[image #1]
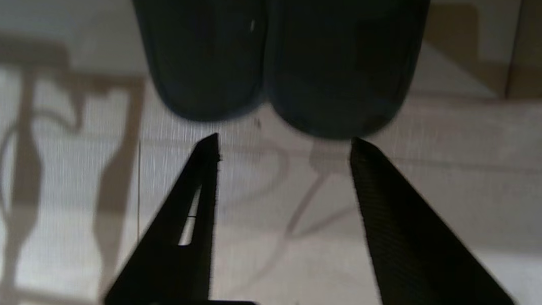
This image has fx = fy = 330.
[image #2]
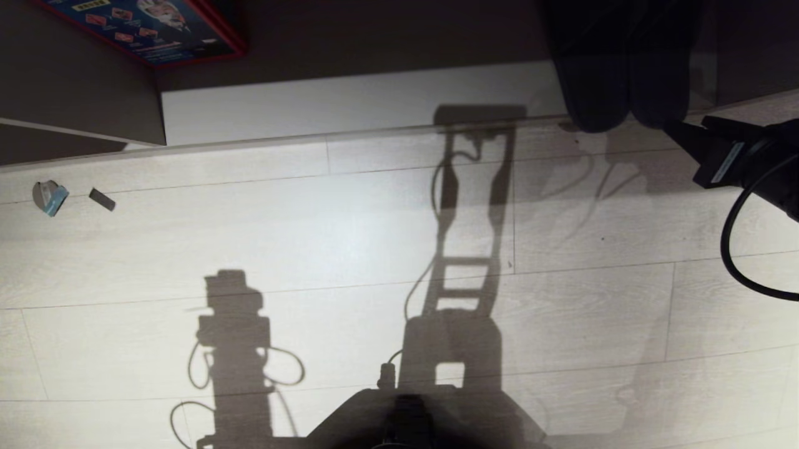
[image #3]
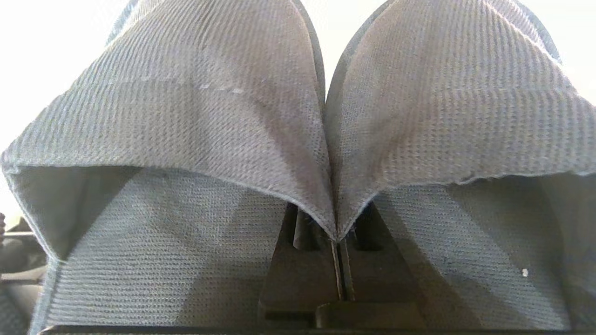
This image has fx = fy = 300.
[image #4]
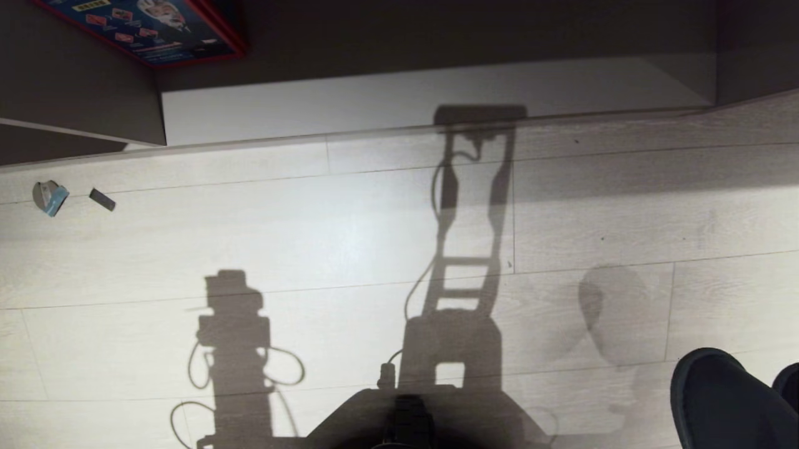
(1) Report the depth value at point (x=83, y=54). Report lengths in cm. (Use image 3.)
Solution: 39.3
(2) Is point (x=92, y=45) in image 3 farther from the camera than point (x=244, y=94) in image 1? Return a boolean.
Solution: True
